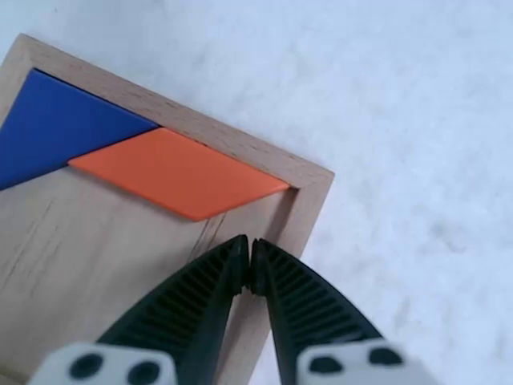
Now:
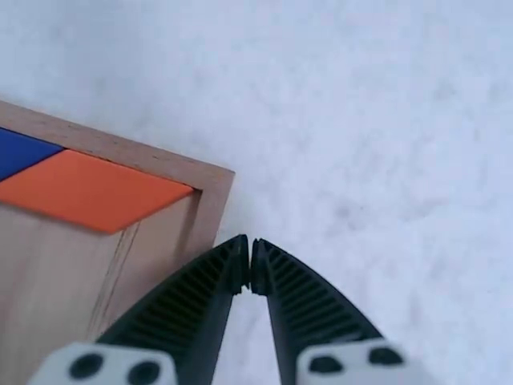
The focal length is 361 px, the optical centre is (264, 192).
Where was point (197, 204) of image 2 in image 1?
[292, 203]
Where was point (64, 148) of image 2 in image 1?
[159, 126]
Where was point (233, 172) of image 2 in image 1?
[333, 174]
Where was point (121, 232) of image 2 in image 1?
[205, 221]
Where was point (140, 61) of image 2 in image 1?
[243, 42]
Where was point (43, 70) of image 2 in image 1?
[140, 39]
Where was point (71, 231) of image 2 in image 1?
[154, 214]
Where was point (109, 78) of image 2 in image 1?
[209, 56]
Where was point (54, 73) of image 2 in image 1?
[152, 43]
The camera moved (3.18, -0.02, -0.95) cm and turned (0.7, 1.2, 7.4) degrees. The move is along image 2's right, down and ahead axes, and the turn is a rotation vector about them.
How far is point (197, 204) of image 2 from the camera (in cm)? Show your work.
Match in image 1: (292, 203)
Lens distortion: small
With the camera's turn undone = (292, 203) rotated by (-0.7, -1.2, -7.4) degrees = (286, 204)
Disparity in x = 286 − 197 = 89 px
Pixels from centre = 286 − 264 = 22 px
Depth = (focal length × move right − pixels from centre × move ahead) ÷ disparity = (361 × 3.18 − 22 × (-0.95)) ÷ 89 = (1147.98 − (-20.9)) ÷ 89 = 1168.88 ÷ 89 = 13.1 cm
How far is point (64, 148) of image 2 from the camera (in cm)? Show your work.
Match in image 1: (159, 126)
Lens distortion: small
With the camera's turn undone = (159, 126) rotated by (-0.7, -1.2, -7.4) degrees = (144, 145)
Disparity in x = 144 − 64 = 80 px
Pixels from centre = 144 − 264 = -120 px
Depth = (focal length × move right − pixels from centre × move ahead) ÷ disparity = (361 × 3.18 − (-120) × (-0.95)) ÷ 80 = (1147.98 − 114) ÷ 80 = 1033.98 ÷ 80 = 12.9 cm
